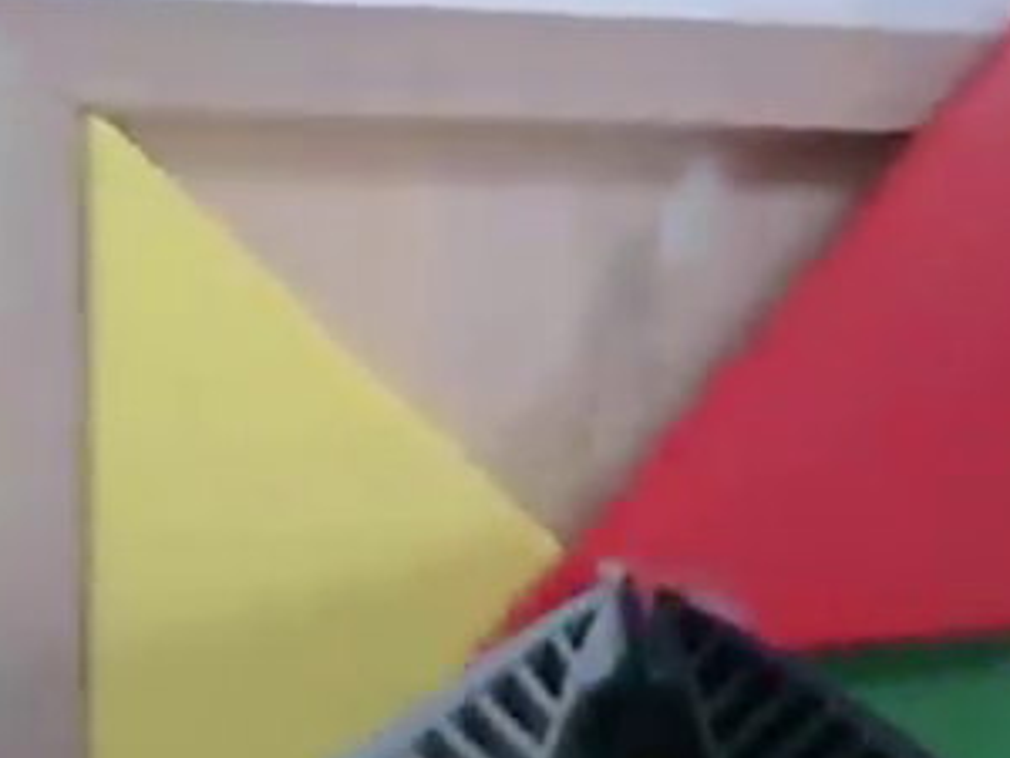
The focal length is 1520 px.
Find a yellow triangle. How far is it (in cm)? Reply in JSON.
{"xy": [264, 537], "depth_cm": 13.1}
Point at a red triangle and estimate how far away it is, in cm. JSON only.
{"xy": [988, 368], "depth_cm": 13.9}
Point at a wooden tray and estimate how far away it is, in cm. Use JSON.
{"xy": [11, 503], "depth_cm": 12.8}
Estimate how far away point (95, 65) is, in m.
0.131
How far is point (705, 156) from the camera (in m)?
0.143
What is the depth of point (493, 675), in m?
0.109
